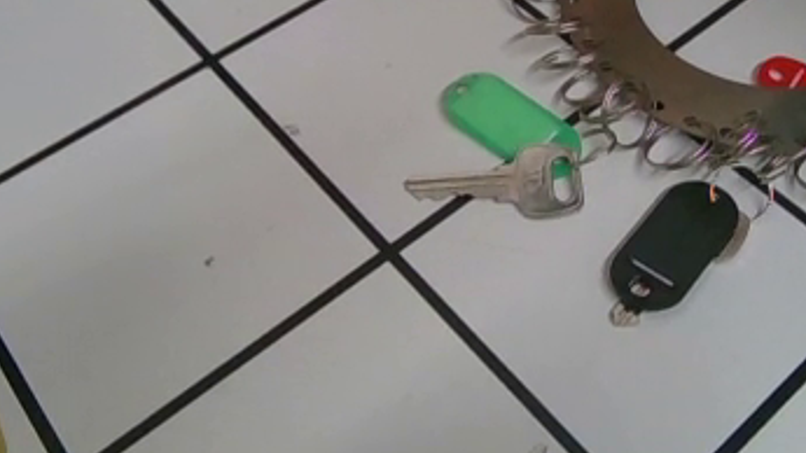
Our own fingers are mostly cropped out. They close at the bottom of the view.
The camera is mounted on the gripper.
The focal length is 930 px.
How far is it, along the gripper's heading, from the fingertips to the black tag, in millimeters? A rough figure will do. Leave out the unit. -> 150
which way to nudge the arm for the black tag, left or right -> right
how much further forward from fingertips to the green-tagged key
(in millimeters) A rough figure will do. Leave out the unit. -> 194
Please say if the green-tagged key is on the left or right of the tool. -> right
